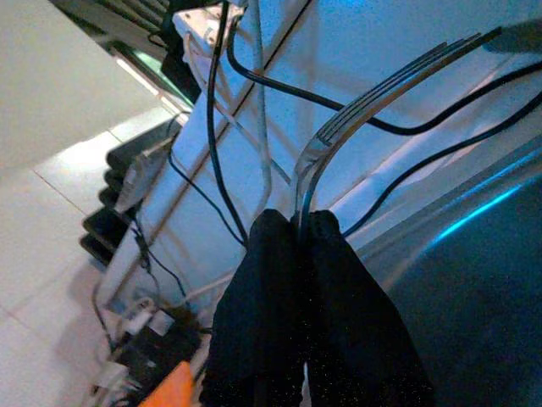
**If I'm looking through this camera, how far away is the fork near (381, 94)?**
The camera is 98mm from the fork near (381, 94).

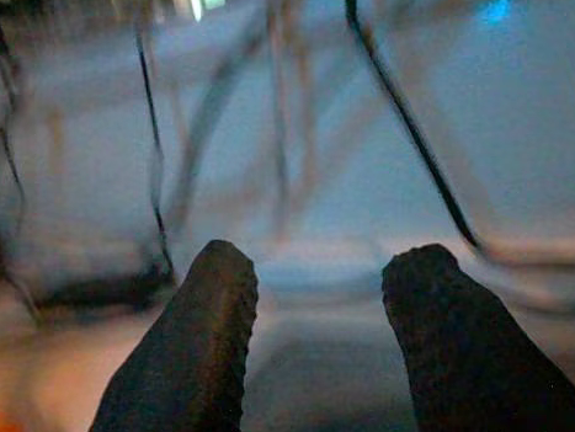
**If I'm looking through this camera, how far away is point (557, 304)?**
The camera is 302mm from point (557, 304).

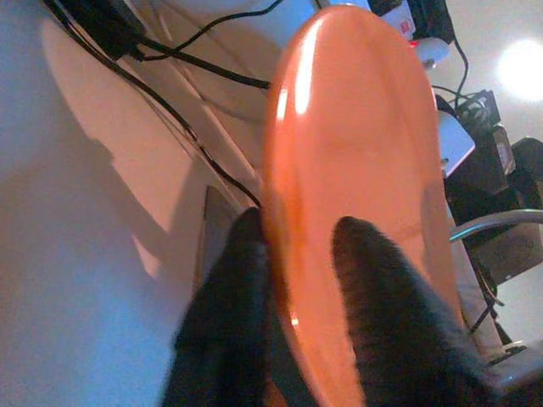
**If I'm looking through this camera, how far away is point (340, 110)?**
The camera is 151mm from point (340, 110).

